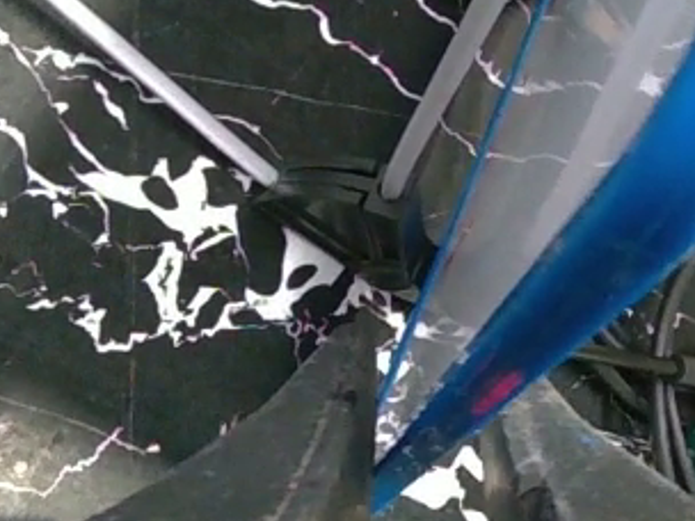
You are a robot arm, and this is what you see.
### Is the spot at (654, 385) in excess of 50 cm from the lens?
No.

### From this vantage point, how far off is the spot at (218, 325)?
24.1 cm.

### For this image, determine the depth of the spot at (129, 467).
22.6 cm.

### Not the pixel distance, the real one: how far is the spot at (218, 325) from the spot at (62, 103)?
6.2 cm.

### Is the spot at (659, 357) or is the spot at (243, 279) the farther one from the camera?
The spot at (659, 357).

### Depth estimate for the spot at (62, 103), please.
22.2 cm.

### What's the distance from my viewpoint to the spot at (234, 231)?
24.5 cm.

